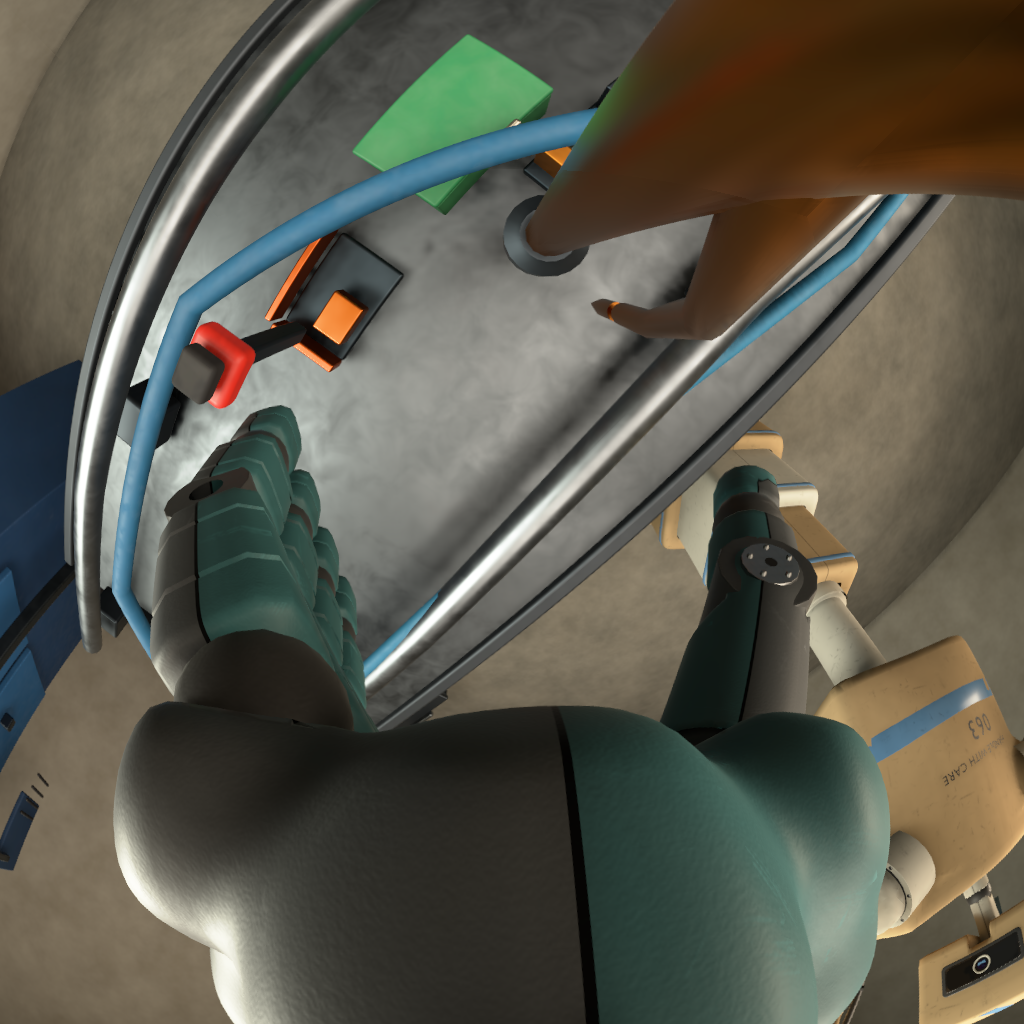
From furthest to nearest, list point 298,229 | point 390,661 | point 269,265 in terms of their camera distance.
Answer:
1. point 390,661
2. point 269,265
3. point 298,229

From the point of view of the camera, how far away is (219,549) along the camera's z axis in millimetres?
63

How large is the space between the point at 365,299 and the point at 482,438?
26.3cm

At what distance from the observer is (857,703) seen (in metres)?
0.388

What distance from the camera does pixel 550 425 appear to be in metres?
0.631

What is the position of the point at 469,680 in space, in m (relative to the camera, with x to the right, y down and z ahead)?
(-0.218, 0.866, 2.126)

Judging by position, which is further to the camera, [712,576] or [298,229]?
[298,229]

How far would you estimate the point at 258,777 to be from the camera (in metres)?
0.030

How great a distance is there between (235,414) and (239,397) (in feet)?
0.103

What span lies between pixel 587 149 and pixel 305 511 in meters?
0.146

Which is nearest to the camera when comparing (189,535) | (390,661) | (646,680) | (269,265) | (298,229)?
(189,535)

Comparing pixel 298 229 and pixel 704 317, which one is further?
pixel 298 229

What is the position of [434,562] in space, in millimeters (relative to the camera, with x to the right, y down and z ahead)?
(-136, 88, 754)

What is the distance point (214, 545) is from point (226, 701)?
0.035 meters

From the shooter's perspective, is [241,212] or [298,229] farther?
[241,212]

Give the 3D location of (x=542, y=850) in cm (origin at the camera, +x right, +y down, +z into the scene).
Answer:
(0.2, 2.1, 2.2)

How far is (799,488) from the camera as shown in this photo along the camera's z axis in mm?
804

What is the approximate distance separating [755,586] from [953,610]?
10.094 feet

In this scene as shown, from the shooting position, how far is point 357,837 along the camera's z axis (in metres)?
0.023

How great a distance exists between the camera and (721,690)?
79 millimetres

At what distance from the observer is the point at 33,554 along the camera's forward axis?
2.700 ft

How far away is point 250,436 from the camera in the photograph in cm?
11.5

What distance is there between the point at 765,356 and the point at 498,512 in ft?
1.642
